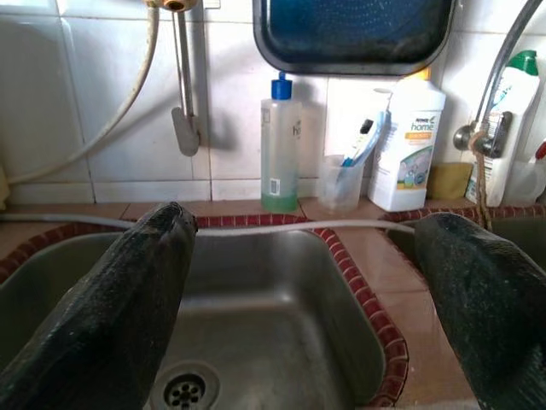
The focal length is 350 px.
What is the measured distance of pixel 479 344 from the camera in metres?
0.070

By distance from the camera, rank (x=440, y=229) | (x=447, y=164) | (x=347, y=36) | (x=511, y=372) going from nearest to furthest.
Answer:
(x=511, y=372), (x=440, y=229), (x=347, y=36), (x=447, y=164)

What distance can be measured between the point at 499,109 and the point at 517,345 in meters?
0.615

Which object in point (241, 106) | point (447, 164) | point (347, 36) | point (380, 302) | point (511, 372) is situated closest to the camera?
point (511, 372)

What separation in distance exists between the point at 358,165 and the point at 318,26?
0.207 m

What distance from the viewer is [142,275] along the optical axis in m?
0.065

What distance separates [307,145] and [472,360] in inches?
20.86

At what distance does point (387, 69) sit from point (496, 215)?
32.8 cm

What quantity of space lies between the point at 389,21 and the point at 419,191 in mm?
264

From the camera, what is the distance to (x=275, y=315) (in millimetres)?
549

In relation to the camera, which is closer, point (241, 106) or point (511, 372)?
point (511, 372)

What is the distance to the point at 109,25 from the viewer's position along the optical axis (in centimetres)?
48.4

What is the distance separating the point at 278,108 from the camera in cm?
49.9

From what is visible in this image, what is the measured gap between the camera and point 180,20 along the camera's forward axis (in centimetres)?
46.2

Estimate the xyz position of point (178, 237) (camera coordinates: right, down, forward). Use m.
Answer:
(-0.023, 0.009, 0.083)

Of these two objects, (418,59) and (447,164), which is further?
(447,164)

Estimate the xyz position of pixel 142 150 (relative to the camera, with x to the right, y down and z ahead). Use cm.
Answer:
(-21.1, -7.8, 54.7)

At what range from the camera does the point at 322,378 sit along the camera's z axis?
0.440 meters

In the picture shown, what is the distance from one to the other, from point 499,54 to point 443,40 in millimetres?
148

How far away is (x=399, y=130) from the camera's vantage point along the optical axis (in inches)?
20.66

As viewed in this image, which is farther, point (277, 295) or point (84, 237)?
point (277, 295)

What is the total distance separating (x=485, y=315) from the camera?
0.069 meters

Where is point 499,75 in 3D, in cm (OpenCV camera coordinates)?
(36.4, -19.9, 54.3)
